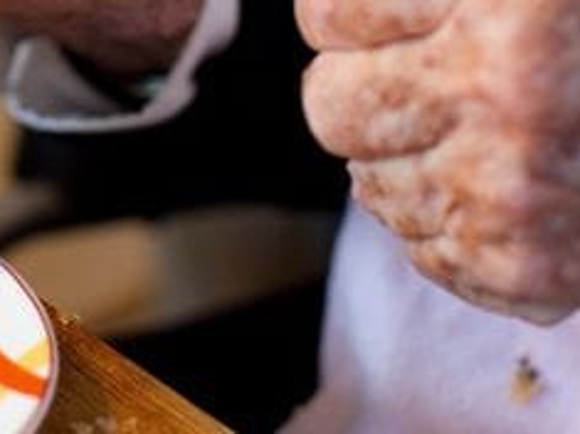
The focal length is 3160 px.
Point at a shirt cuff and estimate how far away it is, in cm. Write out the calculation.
Location: (72, 92)
Endpoints: (6, 99), (238, 8)
Apparent size = sqrt((238 - 6)**2 + (99 - 8)**2) = 249 px
Actual size ~ 7.6 cm
Depth = focal length * actual size / apparent size = 3160 * 7.6 / 249 = 96.4 cm
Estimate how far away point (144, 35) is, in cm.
95.4
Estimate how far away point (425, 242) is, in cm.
72.8
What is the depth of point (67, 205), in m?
1.065
